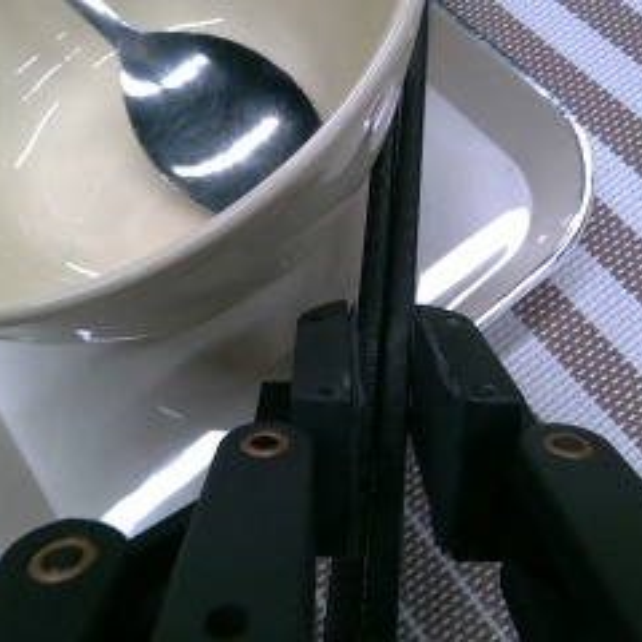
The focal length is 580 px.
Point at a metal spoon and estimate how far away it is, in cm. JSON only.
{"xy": [223, 119], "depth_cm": 12.2}
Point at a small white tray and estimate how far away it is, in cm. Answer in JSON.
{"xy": [76, 429], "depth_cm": 13.7}
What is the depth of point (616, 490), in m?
0.062
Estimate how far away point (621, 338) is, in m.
0.126
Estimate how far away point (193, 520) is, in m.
0.059
